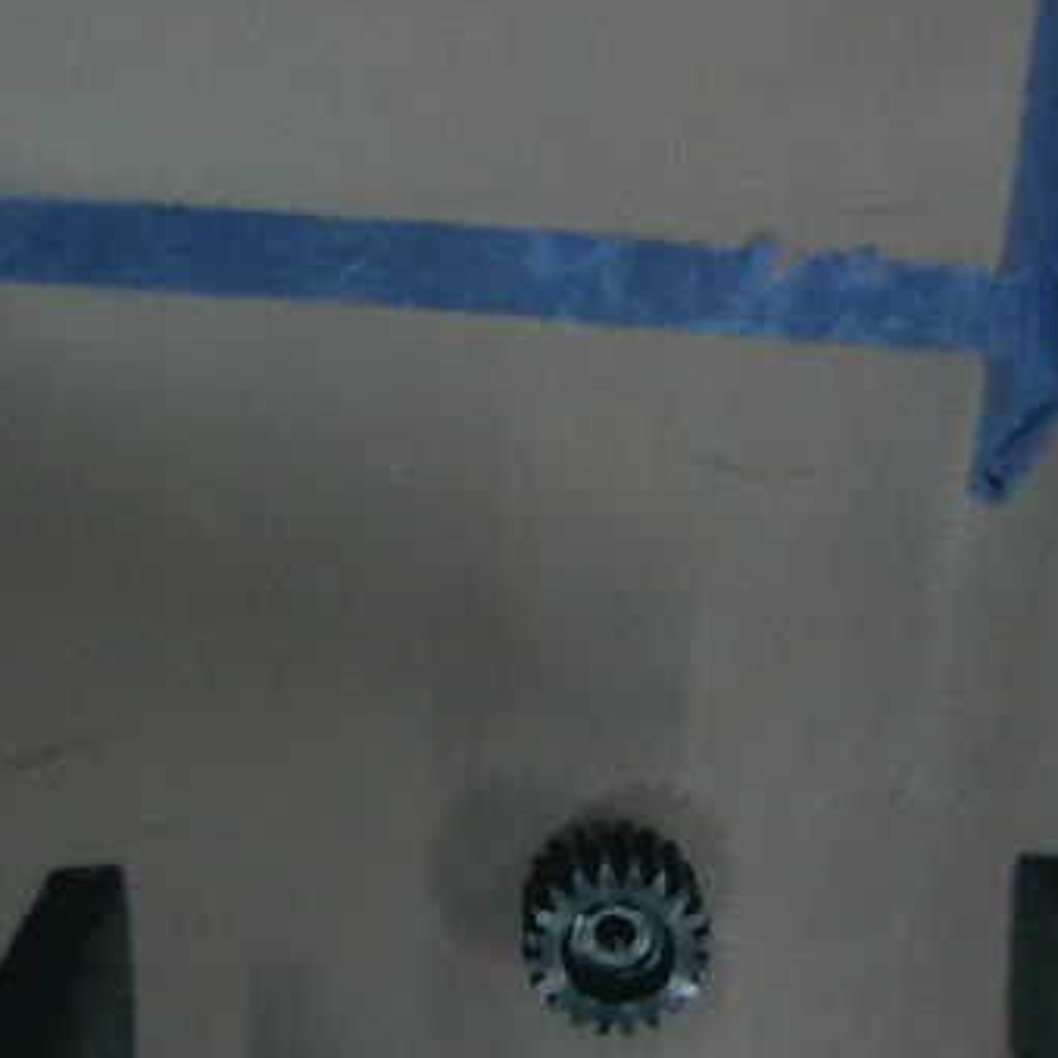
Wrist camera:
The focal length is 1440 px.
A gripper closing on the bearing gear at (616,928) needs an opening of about 2.2 centimetres.
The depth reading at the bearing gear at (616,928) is 17.1 centimetres.
